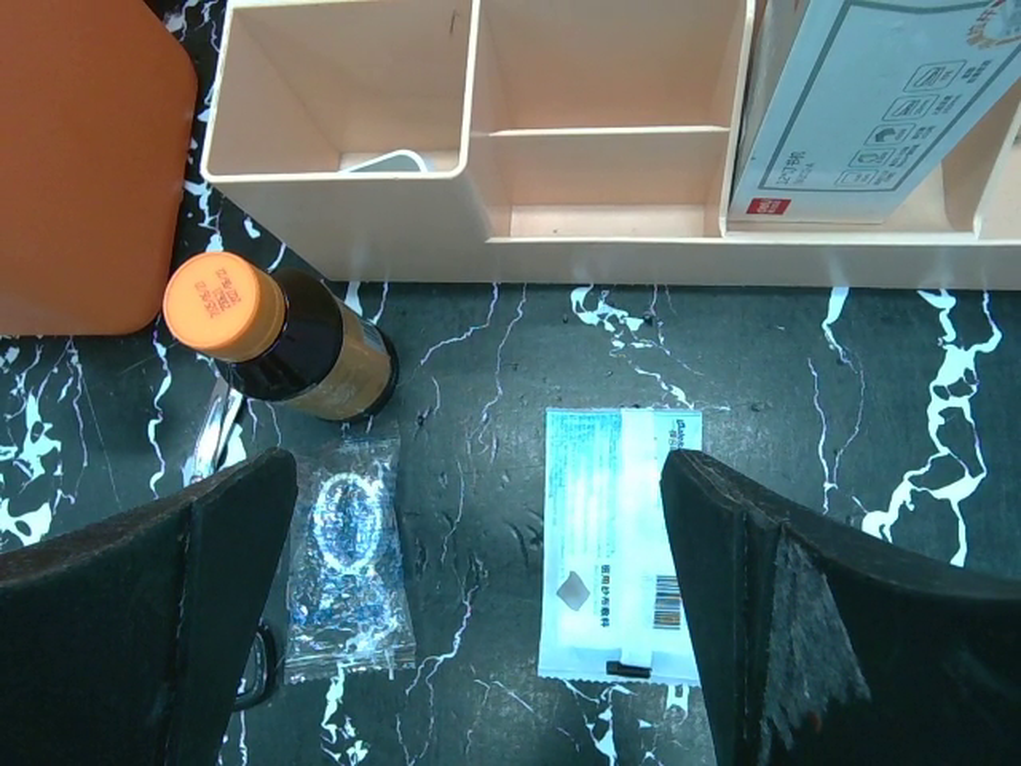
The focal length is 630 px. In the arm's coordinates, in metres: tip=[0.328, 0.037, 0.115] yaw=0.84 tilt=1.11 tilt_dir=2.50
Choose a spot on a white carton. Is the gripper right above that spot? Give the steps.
White carton: at (867, 88)
Where the gripper would land: (531, 488)
Offset right in the picture ≈ 0.096 m
Offset up in the picture ≈ 0.086 m
Picture right, in the arm's axes = (cos(yaw), sin(yaw)) = (cos(0.84), sin(0.84)) = (0.667, 0.745)
Picture up, in the arm's axes = (-sin(yaw), cos(yaw)) = (-0.745, 0.667)
Move = offset right * picture right + offset up * picture up = 0.096 * (0.667, 0.745) + 0.086 * (-0.745, 0.667) = (0.000, 0.129) m
New position = tip + move = (0.328, 0.037) + (0.000, 0.129) = (0.328, 0.166) m
Distance to move = sqrt(0.000^2 + 0.129^2) = 0.129 m
Lined up (within 0.02 m)? 0.129 >= 0.02, so no
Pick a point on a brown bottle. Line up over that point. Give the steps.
Brown bottle: at (284, 342)
Where the gripper would land: (531, 488)
Offset right in the picture ≈ -0.063 m
Offset up in the picture ≈ 0.039 m
Picture right, in the arm's axes = (cos(yaw), sin(yaw)) = (cos(0.84), sin(0.84)) = (0.667, 0.745)
Picture up, in the arm's axes = (-sin(yaw), cos(yaw)) = (-0.745, 0.667)
Move = offset right * picture right + offset up * picture up = -0.063 * (0.667, 0.745) + 0.039 * (-0.745, 0.667) = (-0.071, -0.021) m
New position = tip + move = (0.328, 0.037) + (-0.071, -0.021) = (0.257, 0.016) m
Distance to move = sqrt((-0.071)^2 + (-0.021)^2) = 0.074 m
Lined up already (within 0.02 m)? 0.074 >= 0.02, so no
